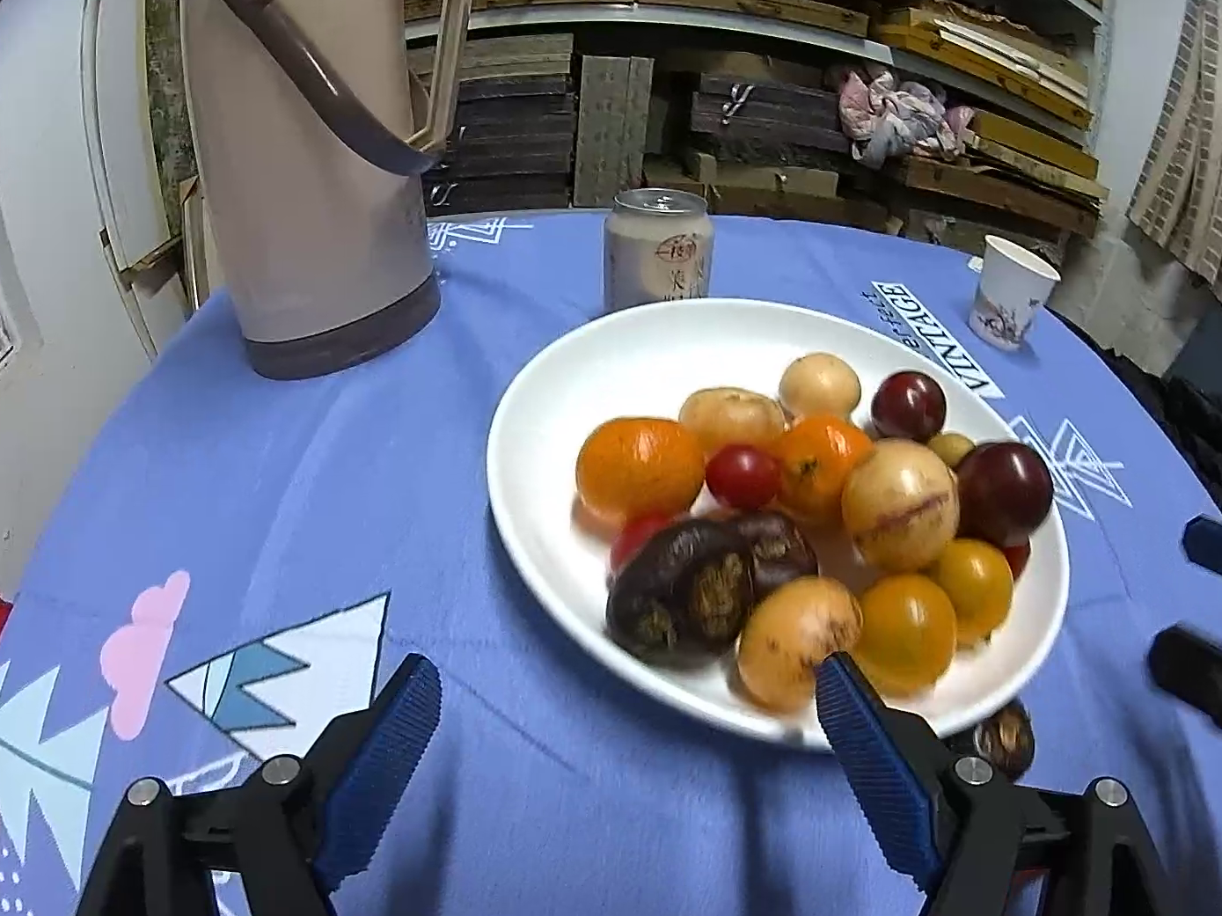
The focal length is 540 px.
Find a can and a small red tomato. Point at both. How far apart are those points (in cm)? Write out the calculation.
Can: at (659, 234), depth ≈ 26.6 cm
Small red tomato: at (742, 476), depth ≈ 19.1 cm
Difference across the image ≈ 14.0 cm
Depth difference = 26.6 - 19.1 = 7.5 cm
Distance = √(difference across the image² + depth difference²) = √(14.0² + 7.5²) = 15.9 cm
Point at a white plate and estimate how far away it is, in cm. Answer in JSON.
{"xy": [639, 361], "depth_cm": 27.8}
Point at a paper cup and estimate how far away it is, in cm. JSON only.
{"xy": [1015, 282], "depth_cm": 32.4}
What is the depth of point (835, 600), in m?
0.142
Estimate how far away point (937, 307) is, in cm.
40.4
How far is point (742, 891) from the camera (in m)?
0.130
